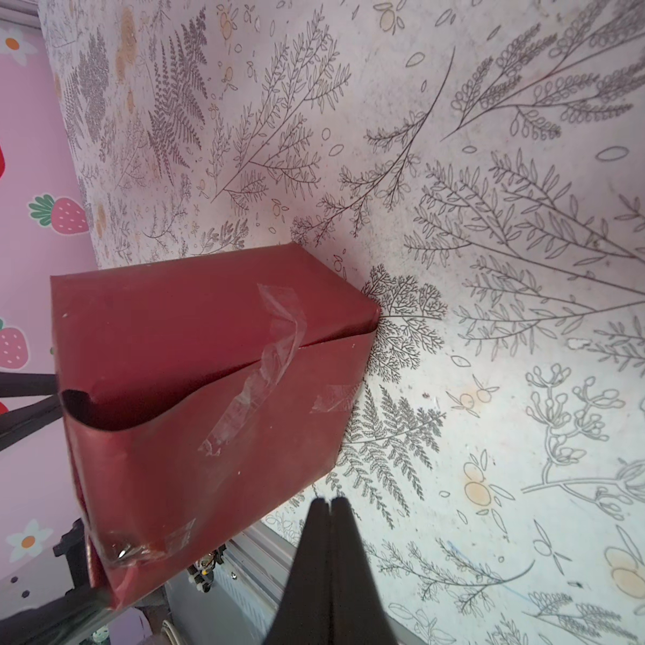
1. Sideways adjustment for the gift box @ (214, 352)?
Left by 0.042 meters.
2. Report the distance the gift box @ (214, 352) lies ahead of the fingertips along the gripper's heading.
0.052 meters.
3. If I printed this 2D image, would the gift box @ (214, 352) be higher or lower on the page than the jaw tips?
Higher.
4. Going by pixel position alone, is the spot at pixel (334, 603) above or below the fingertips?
Below.
